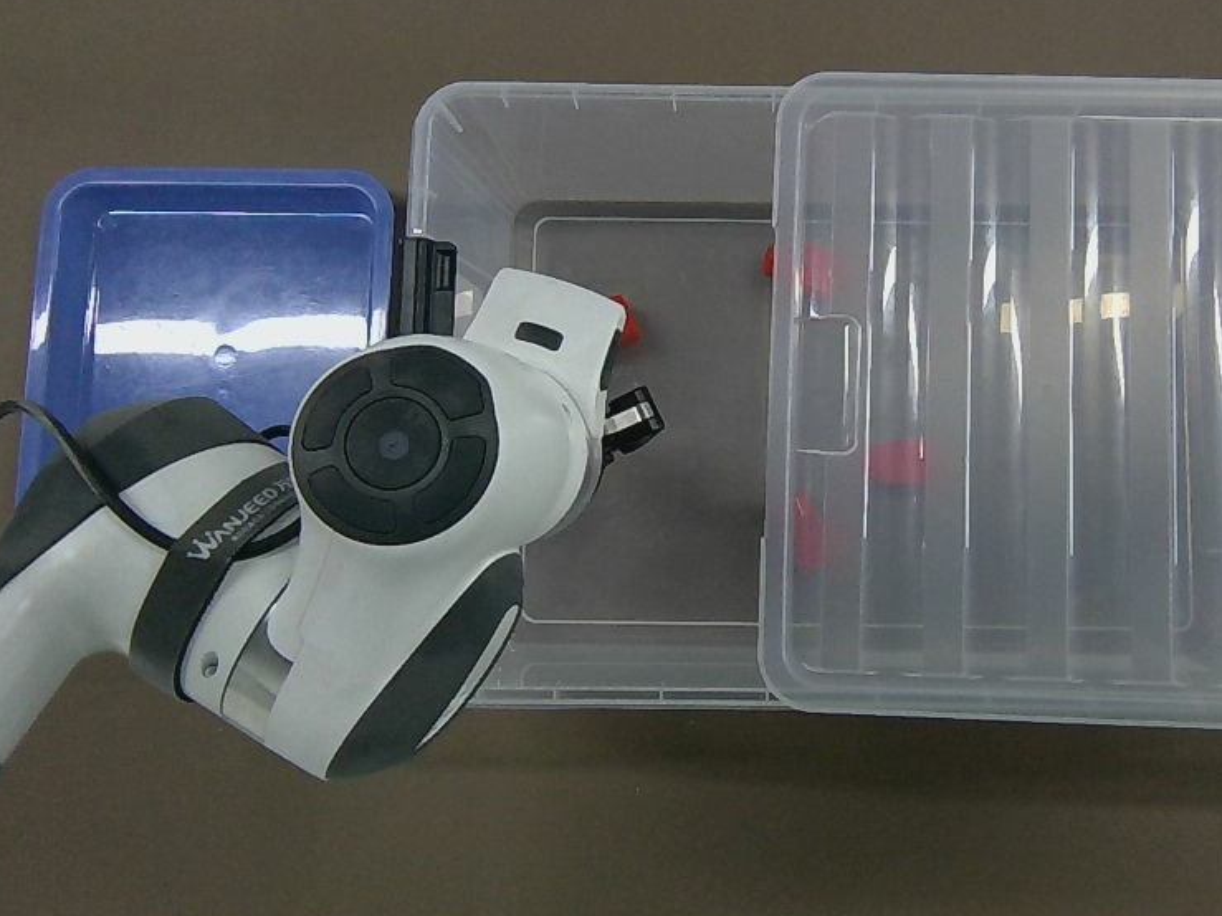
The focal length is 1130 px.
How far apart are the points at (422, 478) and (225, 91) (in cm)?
64.5
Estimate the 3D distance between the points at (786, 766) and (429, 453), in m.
0.526
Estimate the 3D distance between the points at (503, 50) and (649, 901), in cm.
65.3
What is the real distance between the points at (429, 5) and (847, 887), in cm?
74.1
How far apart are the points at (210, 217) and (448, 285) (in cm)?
29.5
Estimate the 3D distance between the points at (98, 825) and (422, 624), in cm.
57.3
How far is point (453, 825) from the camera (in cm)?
82.0
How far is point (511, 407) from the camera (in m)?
0.408
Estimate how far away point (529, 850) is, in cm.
81.9
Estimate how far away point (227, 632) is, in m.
0.415
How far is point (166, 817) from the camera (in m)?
0.816
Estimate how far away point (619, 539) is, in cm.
84.5
